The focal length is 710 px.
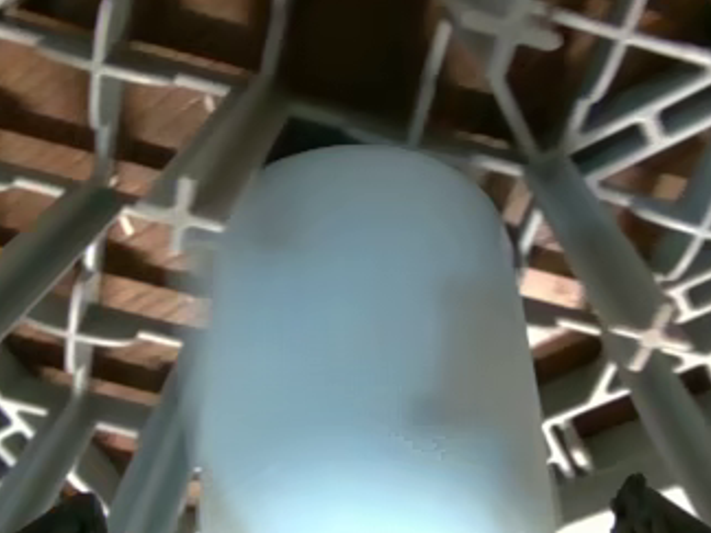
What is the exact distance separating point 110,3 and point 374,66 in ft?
0.207

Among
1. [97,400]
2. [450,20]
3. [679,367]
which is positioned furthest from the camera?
[97,400]

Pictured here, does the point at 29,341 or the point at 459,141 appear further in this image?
the point at 29,341

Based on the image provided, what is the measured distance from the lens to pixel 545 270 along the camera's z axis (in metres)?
0.203

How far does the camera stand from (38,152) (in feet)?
0.640

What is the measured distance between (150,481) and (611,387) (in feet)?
0.428

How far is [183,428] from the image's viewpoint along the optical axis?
6.67 inches

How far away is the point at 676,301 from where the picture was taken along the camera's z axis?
0.192 meters

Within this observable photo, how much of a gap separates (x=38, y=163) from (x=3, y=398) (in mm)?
75

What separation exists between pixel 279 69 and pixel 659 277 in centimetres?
11.2

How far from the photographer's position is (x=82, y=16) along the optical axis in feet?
0.577

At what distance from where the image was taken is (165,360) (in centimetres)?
22.3

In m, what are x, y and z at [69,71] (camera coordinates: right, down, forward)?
(-0.074, -0.050, 0.184)

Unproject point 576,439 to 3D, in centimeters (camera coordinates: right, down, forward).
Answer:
(6.7, 5.3, 21.6)

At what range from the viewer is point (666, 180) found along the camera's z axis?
187mm

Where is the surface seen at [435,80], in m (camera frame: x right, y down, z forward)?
(0.019, -0.045, 0.173)

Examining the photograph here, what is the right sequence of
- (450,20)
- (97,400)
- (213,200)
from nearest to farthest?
(213,200) → (450,20) → (97,400)

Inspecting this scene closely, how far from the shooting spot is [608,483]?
0.698 feet

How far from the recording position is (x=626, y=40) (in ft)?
0.529

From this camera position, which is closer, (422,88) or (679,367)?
(422,88)

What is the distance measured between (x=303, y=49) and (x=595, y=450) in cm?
14.8

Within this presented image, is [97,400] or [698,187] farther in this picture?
[97,400]

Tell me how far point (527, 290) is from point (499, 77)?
6.5 cm
